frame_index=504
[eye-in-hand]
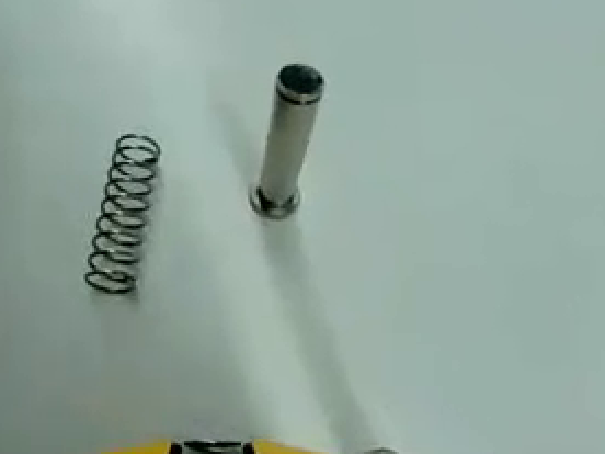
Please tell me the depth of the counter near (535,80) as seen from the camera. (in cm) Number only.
21.5
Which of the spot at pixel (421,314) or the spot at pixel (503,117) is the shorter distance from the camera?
spot at pixel (421,314)
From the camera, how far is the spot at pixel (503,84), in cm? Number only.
20.6
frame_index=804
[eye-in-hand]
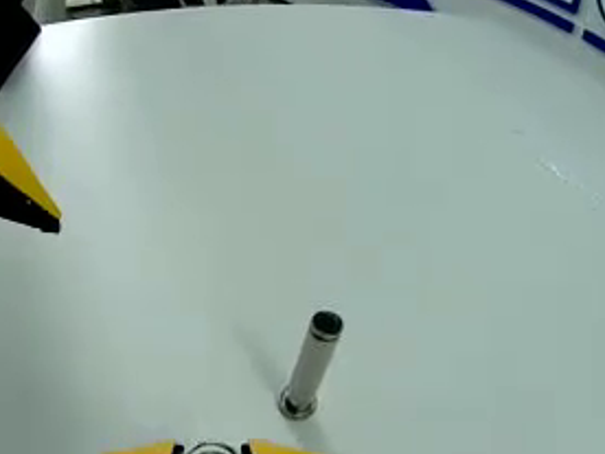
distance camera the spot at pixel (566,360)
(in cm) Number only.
23.5
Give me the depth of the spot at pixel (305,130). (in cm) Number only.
38.3
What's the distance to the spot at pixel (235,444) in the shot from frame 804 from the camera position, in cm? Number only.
17.1
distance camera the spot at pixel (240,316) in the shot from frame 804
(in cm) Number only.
22.3
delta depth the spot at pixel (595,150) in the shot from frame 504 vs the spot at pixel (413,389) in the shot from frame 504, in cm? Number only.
6.6
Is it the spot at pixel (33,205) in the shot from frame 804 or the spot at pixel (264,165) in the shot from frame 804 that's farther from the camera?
spot at pixel (264,165) in the shot from frame 804
